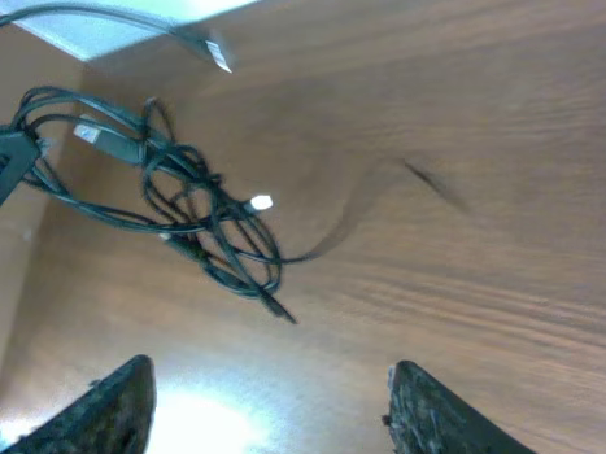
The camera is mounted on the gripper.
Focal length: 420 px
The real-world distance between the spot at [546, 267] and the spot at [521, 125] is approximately 12.8 centimetres.
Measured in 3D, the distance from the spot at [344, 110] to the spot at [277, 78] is 13.1 centimetres.
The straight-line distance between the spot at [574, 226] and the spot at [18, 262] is 96.1 centimetres.
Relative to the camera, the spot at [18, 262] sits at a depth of 84.9 centimetres.
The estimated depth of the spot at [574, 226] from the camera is 34.4 centimetres.
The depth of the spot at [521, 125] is 38.4 centimetres.
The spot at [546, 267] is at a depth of 34.8 centimetres.
